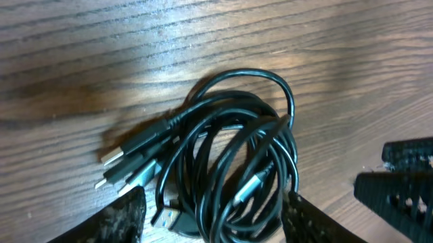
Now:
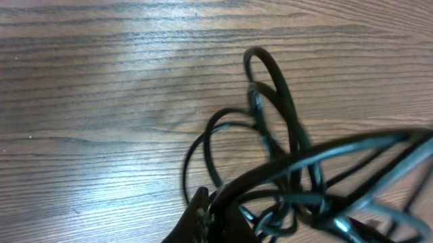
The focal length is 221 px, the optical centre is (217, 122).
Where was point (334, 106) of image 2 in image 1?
[387, 15]
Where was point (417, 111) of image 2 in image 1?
out of view
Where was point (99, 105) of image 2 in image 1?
[14, 53]
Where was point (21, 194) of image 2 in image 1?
out of view
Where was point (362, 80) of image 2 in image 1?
out of view
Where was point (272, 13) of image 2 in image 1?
out of view
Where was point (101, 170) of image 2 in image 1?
[59, 167]
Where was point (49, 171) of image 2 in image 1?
out of view
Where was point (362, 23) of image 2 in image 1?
out of view
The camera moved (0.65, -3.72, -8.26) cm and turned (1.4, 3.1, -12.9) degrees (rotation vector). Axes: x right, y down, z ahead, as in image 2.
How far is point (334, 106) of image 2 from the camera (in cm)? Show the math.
Match in image 1: (387, 15)
Lens distortion: small
Without the rotation = (387, 15) rotated by (-1.4, -3.1, 12.9) degrees = (385, 63)
Parallax in x = 385 - 334 = 51 px
Pixels from centre = 385 - 217 = 168 px
Depth = (focal length * move right - pixels from centre * move ahead) / parallax = (221 * 0.65 - 168 * (-8.26)) / 51 = (143.65 - (-1387.68)) / 51 = 1531.33 / 51 = 30.0 cm
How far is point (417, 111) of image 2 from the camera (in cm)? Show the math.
Match in image 1: out of view, so can't triangulate
Estimated depth ≈ 38.3 cm
